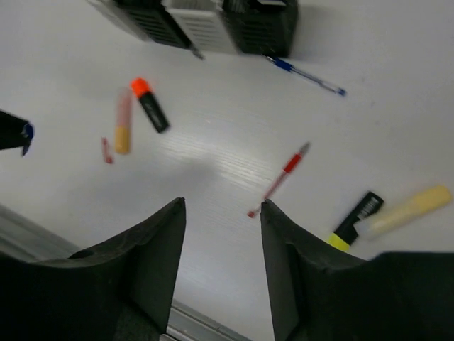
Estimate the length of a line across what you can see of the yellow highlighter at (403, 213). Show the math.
Actual size ≈ 2.3 cm
Endpoints: (399, 204), (407, 221)
Size in pixels = √((407 - 399)² + (221 - 204)²) = 19 px
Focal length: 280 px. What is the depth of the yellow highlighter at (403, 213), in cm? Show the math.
Distance = focal length · actual size / size in pixels = 280 · 2.3 / 19 = 33.9 cm
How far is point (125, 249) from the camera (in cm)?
8.0
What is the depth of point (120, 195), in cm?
47.9
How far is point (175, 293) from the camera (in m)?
0.431
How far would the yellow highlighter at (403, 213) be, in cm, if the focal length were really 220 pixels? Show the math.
Distance = focal length · actual size / size in pixels = 220 · 2.3 / 19 = 26.6 cm
